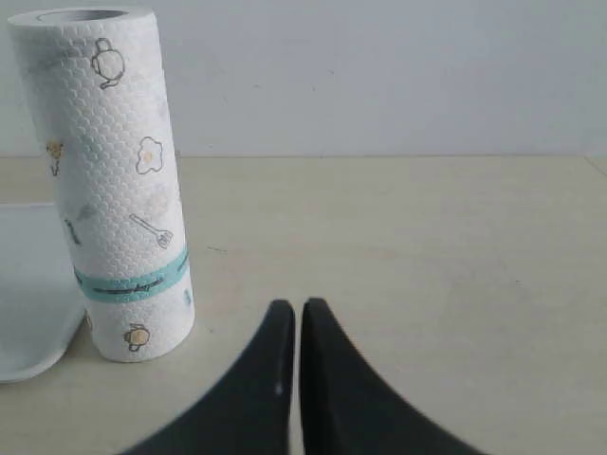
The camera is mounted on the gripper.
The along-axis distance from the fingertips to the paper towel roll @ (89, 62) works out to 171 mm.
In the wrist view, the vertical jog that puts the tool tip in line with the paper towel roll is 56 mm up.
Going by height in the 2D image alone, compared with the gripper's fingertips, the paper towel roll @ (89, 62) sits higher.
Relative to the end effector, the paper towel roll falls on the left.
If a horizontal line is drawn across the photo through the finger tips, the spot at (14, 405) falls below it.
